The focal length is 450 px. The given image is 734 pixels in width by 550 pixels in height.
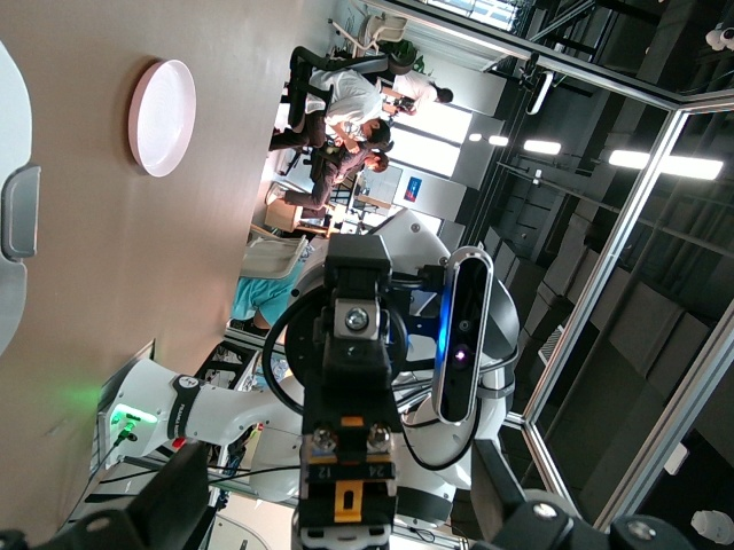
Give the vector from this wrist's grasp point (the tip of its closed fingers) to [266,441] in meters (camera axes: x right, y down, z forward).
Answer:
(-0.187, 0.244, 0.672)

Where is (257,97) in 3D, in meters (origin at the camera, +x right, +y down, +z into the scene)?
(-0.286, -0.459, 1.114)

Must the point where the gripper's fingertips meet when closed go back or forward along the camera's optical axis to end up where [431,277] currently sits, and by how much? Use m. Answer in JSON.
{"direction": "forward", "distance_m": 0.100}

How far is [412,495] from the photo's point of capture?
0.625 metres

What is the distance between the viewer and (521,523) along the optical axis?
0.100 metres

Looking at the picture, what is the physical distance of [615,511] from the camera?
1.022m

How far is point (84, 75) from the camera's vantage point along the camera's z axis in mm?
511

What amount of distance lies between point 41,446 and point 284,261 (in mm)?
1287

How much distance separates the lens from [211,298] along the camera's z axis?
124.7cm

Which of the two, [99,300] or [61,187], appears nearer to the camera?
[61,187]

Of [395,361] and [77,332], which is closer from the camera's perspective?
[395,361]

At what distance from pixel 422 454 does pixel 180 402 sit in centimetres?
49.7

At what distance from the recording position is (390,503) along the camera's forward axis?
0.473 feet

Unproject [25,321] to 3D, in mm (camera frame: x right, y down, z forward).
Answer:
(-420, 51, 536)

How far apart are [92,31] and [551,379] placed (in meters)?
1.494

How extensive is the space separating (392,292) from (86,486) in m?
0.867

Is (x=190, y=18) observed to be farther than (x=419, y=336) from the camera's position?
Yes

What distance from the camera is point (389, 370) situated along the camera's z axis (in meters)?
0.172

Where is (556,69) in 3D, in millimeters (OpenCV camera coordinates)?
(519, -589, 1232)

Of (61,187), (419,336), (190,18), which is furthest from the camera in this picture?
(190,18)

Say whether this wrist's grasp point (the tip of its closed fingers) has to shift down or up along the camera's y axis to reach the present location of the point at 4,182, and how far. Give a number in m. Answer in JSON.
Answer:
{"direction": "up", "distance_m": 0.121}

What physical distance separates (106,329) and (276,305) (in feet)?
3.758

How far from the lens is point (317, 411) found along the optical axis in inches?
6.45

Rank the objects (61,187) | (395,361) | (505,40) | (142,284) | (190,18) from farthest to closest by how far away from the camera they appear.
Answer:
(505,40), (142,284), (190,18), (61,187), (395,361)

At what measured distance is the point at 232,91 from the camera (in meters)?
0.947

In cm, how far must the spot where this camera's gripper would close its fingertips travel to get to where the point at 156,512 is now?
6.7

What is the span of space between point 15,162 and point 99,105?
0.345 m
